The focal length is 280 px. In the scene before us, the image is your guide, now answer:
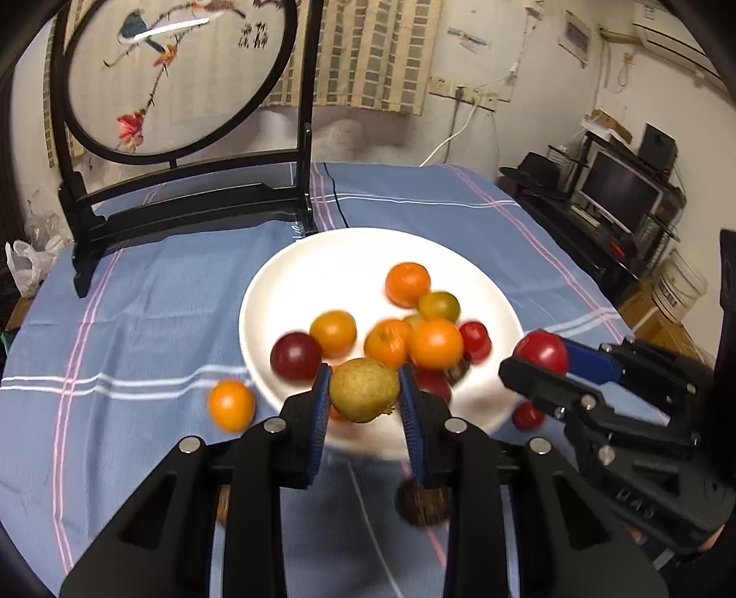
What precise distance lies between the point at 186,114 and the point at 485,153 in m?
1.239

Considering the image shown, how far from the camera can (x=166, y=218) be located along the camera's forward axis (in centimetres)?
30.0

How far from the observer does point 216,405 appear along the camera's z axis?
0.548 feet

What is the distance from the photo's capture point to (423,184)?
1.760 feet

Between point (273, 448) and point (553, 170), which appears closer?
point (273, 448)

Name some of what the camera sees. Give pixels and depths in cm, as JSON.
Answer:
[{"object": "round embroidered screen", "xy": [184, 203], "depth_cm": 30.1}, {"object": "yellow-green fruit", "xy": [365, 390], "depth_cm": 10.2}, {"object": "orange", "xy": [231, 405], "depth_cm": 16.9}, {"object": "white plate", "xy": [322, 258], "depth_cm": 30.1}, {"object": "small tomato", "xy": [527, 415], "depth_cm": 19.4}, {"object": "dark brown fruit", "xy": [423, 504], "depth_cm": 14.4}]

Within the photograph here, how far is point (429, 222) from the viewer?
0.431 meters

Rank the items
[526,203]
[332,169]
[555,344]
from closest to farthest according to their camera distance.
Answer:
[555,344] → [332,169] → [526,203]

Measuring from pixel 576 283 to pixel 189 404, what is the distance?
1.698 feet

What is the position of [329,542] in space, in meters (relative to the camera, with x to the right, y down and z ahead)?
(-0.022, 0.156, 0.134)

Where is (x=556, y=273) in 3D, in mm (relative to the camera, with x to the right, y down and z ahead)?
(305, -46, 373)

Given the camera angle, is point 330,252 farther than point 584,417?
Yes

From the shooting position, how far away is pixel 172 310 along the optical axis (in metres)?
0.248

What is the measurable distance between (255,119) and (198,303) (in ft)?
2.765

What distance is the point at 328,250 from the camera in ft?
1.002

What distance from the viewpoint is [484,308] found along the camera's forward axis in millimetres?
282

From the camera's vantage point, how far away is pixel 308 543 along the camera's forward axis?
0.132m

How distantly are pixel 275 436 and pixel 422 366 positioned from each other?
13.4 cm
